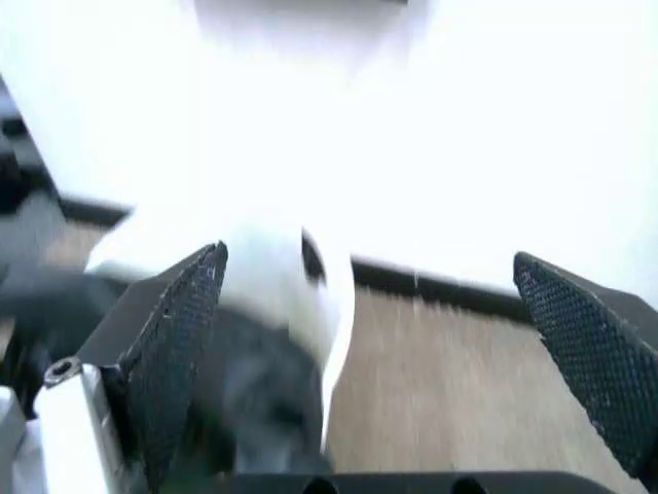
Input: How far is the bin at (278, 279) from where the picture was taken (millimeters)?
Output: 427 mm, roughly.
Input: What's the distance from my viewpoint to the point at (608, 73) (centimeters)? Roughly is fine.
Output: Close to 38 cm.
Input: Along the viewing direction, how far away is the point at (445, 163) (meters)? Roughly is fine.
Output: The camera is 0.49 m from the point at (445, 163).
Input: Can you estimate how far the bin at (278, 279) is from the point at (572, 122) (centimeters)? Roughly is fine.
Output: About 40 cm.
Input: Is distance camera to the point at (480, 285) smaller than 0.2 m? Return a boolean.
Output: false
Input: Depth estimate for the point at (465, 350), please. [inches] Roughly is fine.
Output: The camera is 23 in from the point at (465, 350).
